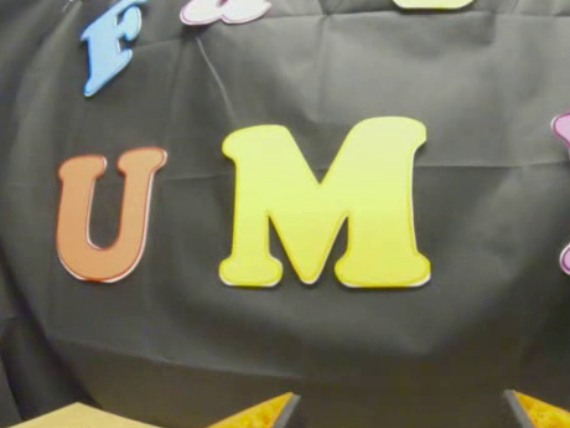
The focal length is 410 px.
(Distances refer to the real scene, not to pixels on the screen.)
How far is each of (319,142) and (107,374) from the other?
2.255ft

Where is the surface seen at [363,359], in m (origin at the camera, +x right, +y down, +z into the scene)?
(0.113, 0.256, 0.571)

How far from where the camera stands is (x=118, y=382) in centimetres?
72.7

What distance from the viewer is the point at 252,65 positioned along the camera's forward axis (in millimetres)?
743

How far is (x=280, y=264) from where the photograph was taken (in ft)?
2.106

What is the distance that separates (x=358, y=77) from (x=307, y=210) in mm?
292

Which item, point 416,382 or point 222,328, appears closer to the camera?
point 416,382

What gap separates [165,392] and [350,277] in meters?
0.460

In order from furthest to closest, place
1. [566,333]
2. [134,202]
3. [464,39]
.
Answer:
[134,202]
[464,39]
[566,333]

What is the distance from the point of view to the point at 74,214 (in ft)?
2.674

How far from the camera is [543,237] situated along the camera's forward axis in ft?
1.664

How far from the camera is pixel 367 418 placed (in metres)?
0.572

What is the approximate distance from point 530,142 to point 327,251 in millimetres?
391

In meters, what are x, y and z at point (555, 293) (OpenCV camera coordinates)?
(0.410, 0.139, 0.493)

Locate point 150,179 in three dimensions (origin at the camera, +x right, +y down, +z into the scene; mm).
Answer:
(-271, -78, 758)

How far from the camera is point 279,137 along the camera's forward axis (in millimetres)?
690

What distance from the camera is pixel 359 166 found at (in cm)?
62.7

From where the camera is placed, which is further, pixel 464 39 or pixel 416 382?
pixel 464 39

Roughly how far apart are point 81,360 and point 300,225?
2.018 ft

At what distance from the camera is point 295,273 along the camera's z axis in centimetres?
63.2

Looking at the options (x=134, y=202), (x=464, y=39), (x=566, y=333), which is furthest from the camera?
(x=134, y=202)

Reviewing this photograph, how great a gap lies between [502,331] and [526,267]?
0.121 metres
